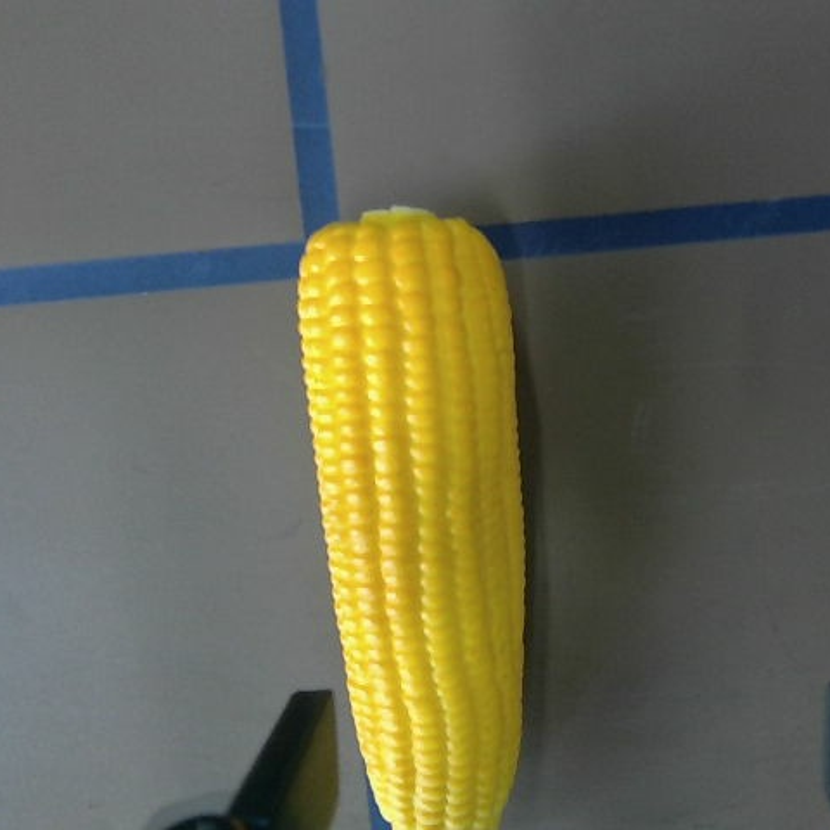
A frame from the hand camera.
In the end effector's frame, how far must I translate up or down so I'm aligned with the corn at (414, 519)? up by 0.033 meters
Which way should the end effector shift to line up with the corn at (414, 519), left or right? left
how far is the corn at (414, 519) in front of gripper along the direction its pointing 0.022 meters
